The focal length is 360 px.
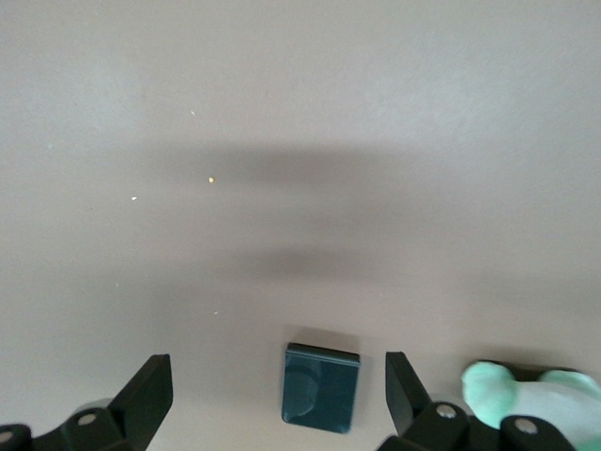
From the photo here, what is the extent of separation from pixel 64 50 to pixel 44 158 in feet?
0.34

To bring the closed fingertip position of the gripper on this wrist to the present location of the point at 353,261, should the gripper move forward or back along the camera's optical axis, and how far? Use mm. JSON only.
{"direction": "forward", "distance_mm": 161}

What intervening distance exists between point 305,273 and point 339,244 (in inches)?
1.68

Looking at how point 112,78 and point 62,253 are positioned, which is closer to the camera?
point 112,78

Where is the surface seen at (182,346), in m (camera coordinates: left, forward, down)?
(0.127, 0.382, 0.126)

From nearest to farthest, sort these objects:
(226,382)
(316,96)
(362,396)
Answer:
(316,96) < (362,396) < (226,382)

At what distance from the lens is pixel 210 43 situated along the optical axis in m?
0.30

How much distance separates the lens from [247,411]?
0.39 meters

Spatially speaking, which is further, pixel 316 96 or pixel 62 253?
pixel 62 253

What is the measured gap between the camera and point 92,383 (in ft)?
1.37

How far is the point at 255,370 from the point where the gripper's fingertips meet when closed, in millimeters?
231

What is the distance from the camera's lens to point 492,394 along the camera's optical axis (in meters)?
0.29

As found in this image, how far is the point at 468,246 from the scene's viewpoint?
30.3cm

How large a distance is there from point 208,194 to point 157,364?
0.708 ft

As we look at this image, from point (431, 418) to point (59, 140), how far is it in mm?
393

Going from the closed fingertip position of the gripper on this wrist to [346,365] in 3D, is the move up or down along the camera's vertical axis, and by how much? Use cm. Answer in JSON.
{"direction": "down", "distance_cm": 7.0}

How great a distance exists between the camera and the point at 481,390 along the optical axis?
0.30 meters

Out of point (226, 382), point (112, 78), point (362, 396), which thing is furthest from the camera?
point (226, 382)

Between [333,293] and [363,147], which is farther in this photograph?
[333,293]

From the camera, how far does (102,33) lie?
1.038 feet

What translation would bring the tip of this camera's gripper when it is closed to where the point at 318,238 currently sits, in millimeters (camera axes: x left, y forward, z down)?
(-25, 162, -50)

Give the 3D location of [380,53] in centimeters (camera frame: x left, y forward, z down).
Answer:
(-6.0, 27.9, -13.4)

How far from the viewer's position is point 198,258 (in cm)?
35.3

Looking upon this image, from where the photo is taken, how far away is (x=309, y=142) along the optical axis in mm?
306

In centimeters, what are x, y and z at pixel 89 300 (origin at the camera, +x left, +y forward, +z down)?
(23.0, 38.9, 7.9)

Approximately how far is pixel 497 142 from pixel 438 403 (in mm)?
235

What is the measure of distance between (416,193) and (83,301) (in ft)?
1.19
